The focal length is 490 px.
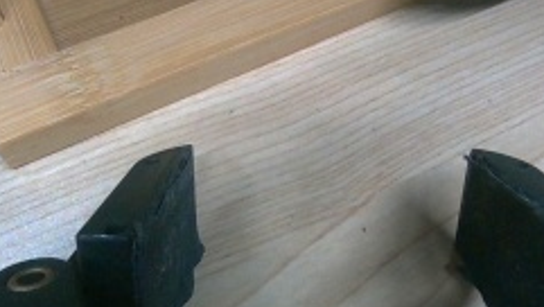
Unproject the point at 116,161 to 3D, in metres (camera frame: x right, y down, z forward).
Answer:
(-0.037, 0.002, 0.117)

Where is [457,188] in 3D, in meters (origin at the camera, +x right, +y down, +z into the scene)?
(0.043, 0.008, 0.112)

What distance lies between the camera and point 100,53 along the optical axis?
121mm

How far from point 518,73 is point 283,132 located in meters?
0.065

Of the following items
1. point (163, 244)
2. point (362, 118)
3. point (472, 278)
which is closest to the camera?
point (163, 244)

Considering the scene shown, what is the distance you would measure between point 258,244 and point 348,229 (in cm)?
2.0

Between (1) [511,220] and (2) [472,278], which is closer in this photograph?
(1) [511,220]

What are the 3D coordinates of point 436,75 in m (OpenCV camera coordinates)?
(0.044, -0.021, 0.130)

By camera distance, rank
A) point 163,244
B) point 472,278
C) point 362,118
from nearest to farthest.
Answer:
point 163,244 < point 472,278 < point 362,118

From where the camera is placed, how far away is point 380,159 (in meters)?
0.117

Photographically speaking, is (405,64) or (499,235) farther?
(405,64)

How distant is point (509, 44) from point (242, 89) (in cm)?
7.5

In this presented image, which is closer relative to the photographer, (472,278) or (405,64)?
(472,278)

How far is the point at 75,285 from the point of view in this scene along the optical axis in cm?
6.2

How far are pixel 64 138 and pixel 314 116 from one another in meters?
0.060

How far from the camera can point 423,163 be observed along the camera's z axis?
11.6 cm

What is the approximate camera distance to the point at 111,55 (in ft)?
0.395

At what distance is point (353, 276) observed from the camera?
0.335ft

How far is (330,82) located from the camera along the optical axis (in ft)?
0.422

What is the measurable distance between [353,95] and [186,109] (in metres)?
0.043

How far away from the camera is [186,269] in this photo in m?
0.087

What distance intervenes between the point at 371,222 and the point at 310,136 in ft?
0.086

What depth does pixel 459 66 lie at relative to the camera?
0.131 meters
